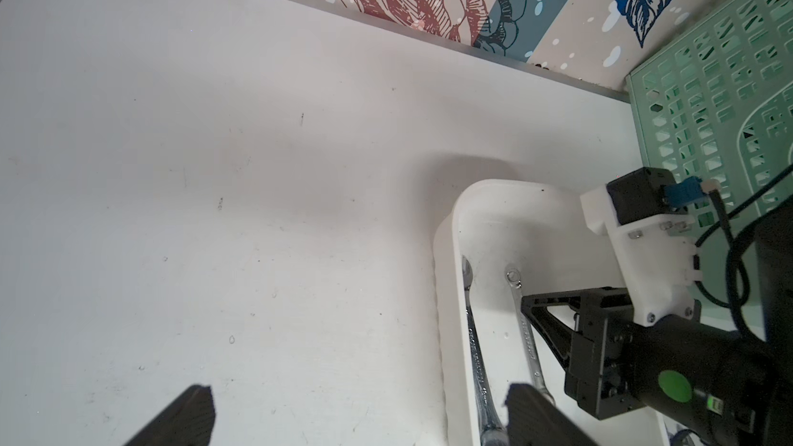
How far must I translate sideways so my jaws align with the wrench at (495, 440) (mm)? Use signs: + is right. +116
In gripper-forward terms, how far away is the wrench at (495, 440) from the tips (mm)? 103
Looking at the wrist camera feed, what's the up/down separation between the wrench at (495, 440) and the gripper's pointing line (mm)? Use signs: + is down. +201
